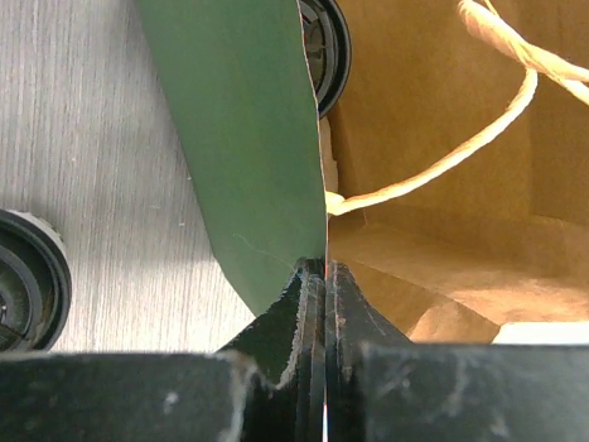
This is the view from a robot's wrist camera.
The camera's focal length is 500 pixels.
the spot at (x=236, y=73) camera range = 17.0 cm.
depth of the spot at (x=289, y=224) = 16.2 cm.
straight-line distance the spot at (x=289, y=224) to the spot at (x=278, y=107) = 3.9 cm.
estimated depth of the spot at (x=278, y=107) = 14.3 cm.
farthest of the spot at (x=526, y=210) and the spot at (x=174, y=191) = The spot at (x=174, y=191).
